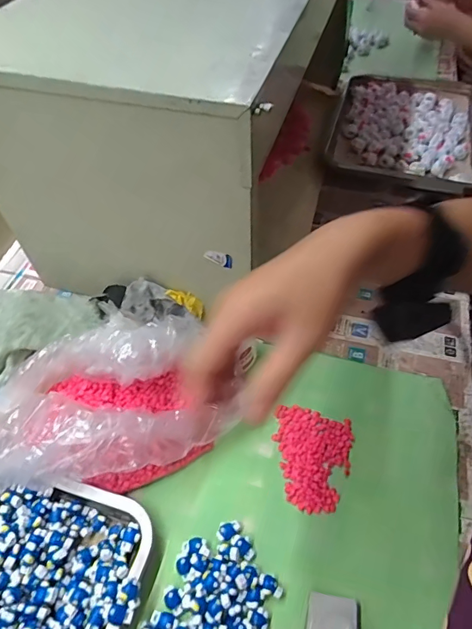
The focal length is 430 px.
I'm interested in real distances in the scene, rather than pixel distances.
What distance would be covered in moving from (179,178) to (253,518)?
1.030ft

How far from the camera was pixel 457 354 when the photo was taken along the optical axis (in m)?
0.48

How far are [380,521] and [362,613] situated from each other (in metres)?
0.07

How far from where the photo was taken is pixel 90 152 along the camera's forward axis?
38.4 centimetres

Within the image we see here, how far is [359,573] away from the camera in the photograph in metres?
0.36

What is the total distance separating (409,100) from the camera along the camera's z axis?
2.276 ft

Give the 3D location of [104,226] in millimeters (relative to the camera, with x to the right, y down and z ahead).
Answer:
(-136, -91, 450)

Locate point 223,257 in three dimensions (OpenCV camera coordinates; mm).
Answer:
(-13, -57, 432)

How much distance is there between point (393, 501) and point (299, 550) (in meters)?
0.10

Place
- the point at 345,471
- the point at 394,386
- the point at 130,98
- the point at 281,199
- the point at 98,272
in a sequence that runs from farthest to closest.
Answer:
the point at 281,199 → the point at 98,272 → the point at 394,386 → the point at 345,471 → the point at 130,98

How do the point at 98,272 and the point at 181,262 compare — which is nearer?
the point at 181,262

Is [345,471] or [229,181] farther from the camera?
[345,471]

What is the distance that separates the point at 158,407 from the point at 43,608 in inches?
7.21

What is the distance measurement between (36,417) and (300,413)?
0.25 m

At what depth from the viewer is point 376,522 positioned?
386 millimetres

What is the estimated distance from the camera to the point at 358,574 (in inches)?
14.19

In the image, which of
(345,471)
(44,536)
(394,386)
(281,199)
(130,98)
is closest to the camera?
(130,98)

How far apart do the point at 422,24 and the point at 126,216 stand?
625mm

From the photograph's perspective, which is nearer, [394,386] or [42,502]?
[42,502]

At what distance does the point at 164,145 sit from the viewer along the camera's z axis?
35.4 centimetres

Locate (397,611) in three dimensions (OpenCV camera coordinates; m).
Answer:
(0.130, 0.239, 0.341)

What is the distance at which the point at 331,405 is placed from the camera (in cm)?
45.1

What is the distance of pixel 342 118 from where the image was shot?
2.286 feet
